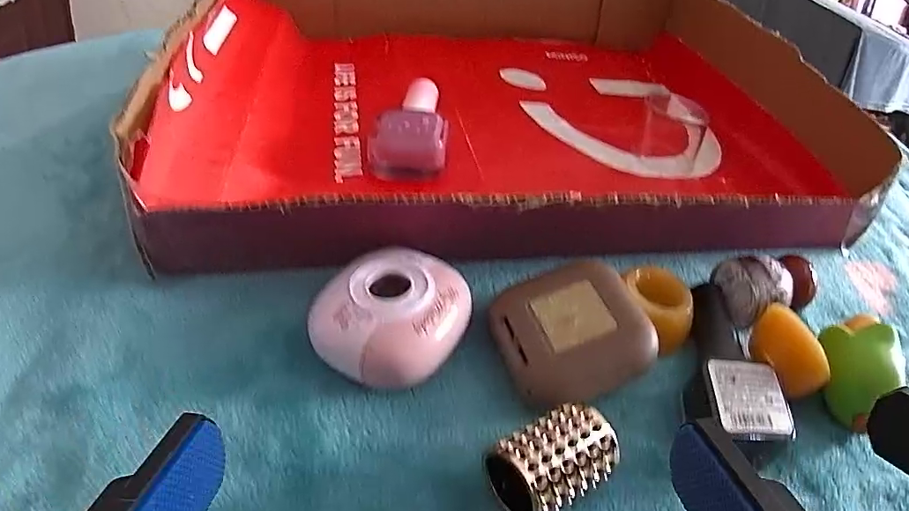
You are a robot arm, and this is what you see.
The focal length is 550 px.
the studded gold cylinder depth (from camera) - 13.1 centimetres
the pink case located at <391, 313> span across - 4.6 centimetres
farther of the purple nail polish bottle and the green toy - the purple nail polish bottle
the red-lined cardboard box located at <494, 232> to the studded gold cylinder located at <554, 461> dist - 9.0 centimetres
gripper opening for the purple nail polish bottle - 3.4 centimetres
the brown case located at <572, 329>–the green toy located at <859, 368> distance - 11.7 centimetres
